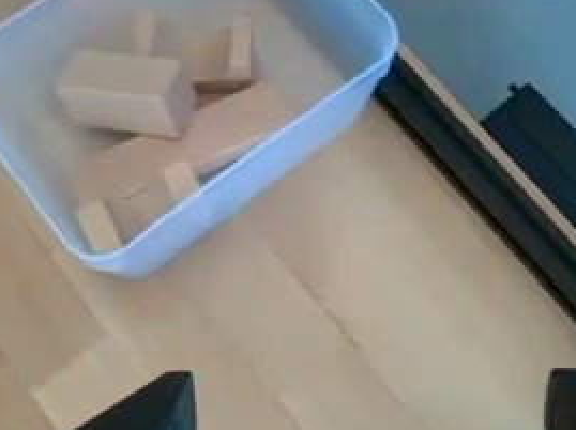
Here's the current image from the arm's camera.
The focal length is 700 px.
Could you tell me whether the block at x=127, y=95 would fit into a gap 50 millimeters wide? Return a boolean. true
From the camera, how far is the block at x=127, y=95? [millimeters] 346 millimeters
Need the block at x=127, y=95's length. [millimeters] 70 millimeters
